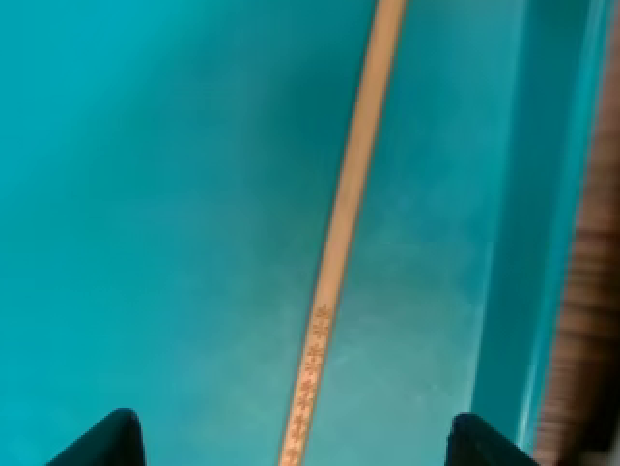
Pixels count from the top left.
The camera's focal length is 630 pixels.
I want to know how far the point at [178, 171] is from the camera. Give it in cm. Around 18 cm.
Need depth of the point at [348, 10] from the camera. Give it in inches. Around 6 in.
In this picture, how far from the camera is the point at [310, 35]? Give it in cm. Somewhere near 17 cm.
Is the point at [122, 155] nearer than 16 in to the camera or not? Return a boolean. true
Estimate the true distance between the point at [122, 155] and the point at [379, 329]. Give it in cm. They're about 9 cm apart.
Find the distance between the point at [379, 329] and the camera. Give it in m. I'd estimate 0.19 m.
